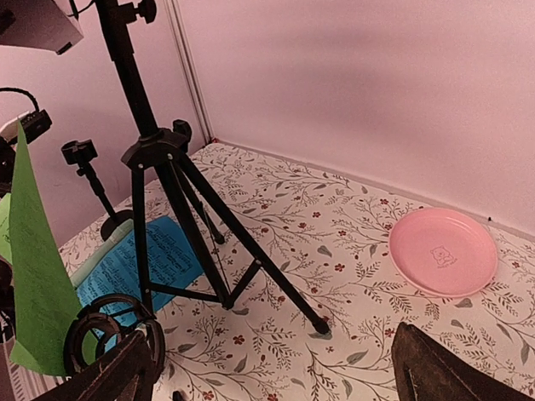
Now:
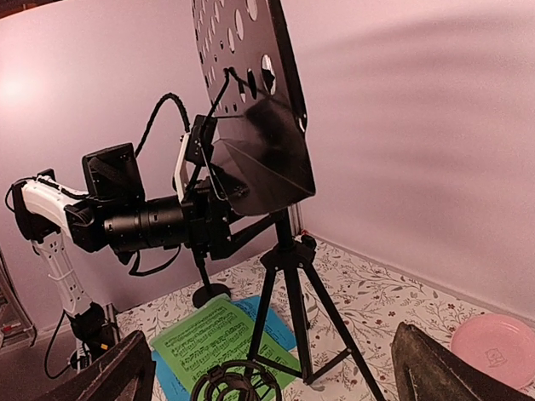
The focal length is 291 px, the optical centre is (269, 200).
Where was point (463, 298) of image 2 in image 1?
[398, 192]
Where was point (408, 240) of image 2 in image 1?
[326, 132]
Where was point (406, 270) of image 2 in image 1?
[329, 166]
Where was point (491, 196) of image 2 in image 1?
[418, 74]
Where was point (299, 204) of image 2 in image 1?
[205, 111]
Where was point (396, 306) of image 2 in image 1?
[320, 205]
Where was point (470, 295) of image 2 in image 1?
[404, 188]
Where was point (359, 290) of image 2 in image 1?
[277, 192]
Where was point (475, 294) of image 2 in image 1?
[410, 187]
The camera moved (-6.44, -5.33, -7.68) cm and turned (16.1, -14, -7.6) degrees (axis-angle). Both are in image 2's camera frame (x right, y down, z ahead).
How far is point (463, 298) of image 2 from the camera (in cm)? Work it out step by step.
Match in image 1: (398, 192)
Lens distortion: too large to triangulate
Depth by eye ≈ 55.7 cm
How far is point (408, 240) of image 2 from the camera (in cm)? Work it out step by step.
Match in image 1: (326, 132)
Lens distortion: too large to triangulate
Depth by eye ≈ 69.9 cm
